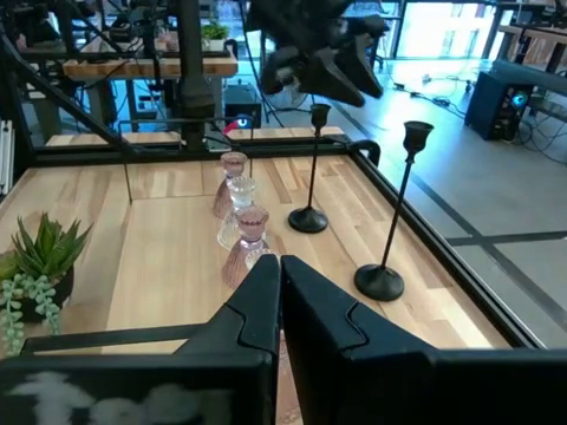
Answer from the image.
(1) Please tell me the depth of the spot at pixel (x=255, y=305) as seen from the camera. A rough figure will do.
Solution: ~7 cm
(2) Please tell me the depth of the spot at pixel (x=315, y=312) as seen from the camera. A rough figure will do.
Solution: ~7 cm
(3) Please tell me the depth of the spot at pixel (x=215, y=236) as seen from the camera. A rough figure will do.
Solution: ~55 cm
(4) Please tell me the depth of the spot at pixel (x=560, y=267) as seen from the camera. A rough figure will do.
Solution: ~203 cm
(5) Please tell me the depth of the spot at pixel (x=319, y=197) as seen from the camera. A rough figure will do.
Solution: ~75 cm
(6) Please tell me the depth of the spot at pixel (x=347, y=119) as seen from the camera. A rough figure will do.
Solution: ~360 cm
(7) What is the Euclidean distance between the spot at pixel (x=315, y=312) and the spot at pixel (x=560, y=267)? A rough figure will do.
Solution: ~240 cm
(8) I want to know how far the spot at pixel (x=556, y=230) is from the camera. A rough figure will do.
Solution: ~232 cm
